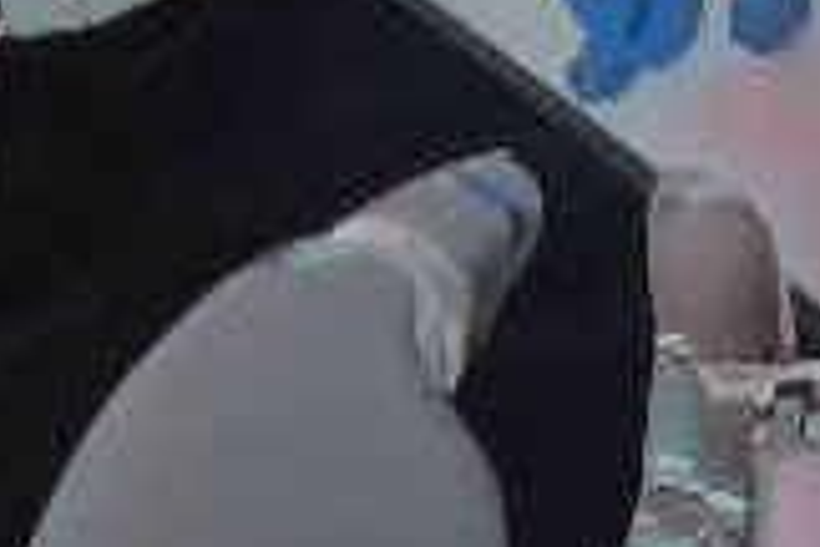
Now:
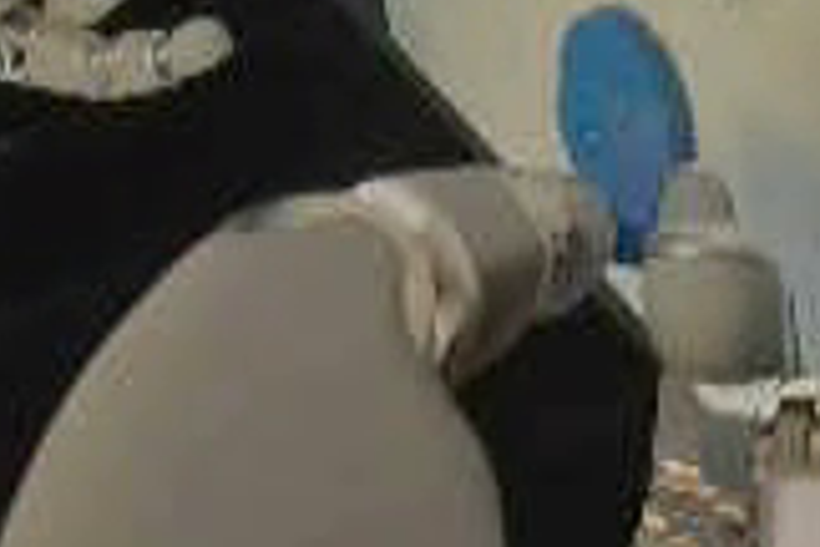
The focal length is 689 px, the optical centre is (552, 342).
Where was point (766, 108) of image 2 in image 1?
out of view
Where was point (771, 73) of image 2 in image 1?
out of view
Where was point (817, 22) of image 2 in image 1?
out of view
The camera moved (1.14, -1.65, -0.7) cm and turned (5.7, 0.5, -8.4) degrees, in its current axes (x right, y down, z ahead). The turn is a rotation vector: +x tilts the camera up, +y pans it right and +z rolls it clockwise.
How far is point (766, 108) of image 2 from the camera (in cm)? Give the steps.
Match in image 1: out of view, so can't triangulate
Estimated depth ~ 19.1 cm
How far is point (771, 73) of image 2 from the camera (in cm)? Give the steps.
Match in image 1: out of view, so can't triangulate
Estimated depth ~ 18.3 cm
